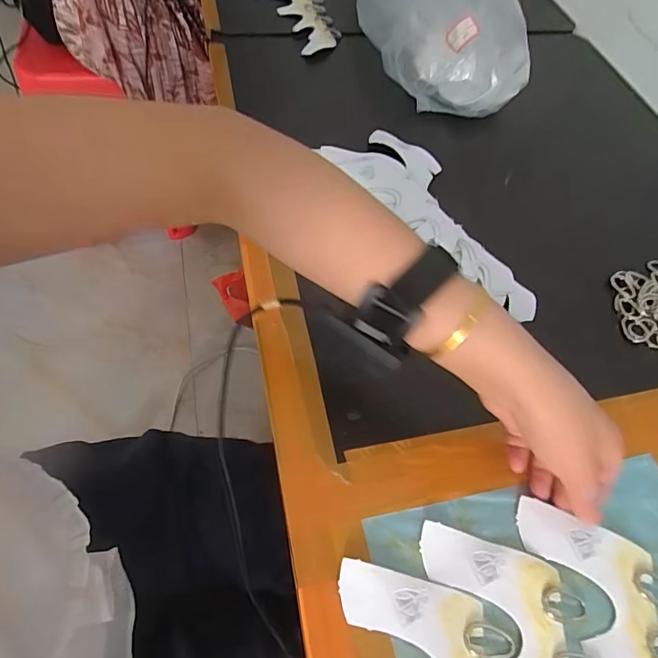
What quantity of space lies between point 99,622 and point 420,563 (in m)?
0.25

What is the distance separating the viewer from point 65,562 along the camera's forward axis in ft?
1.01

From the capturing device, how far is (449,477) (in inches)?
13.59

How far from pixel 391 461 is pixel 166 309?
102.5cm

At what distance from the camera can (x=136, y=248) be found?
4.127 feet

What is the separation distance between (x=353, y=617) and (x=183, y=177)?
0.29m

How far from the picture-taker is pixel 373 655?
10.93 inches

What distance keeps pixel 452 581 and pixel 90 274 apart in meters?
1.19

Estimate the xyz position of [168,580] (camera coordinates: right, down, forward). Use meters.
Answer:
(-0.148, 0.230, 0.387)

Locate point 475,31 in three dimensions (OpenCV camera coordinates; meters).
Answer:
(0.162, -0.335, 0.534)

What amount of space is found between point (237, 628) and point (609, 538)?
0.32 metres

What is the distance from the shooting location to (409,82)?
0.58 m

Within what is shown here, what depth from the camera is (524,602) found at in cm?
30.3

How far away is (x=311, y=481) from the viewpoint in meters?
0.32

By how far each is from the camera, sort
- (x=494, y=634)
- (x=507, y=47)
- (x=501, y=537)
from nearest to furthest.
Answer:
(x=494, y=634) → (x=501, y=537) → (x=507, y=47)

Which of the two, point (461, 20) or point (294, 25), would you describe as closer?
point (461, 20)

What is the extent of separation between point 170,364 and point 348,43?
2.735ft

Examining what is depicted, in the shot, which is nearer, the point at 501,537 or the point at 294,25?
the point at 501,537

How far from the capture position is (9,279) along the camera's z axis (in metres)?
1.10

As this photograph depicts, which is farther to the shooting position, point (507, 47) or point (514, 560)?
point (507, 47)

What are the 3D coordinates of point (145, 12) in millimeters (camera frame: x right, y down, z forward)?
(-374, -631, 892)

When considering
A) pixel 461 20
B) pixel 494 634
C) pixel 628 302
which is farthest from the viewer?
pixel 461 20

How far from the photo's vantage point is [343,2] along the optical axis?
2.526ft
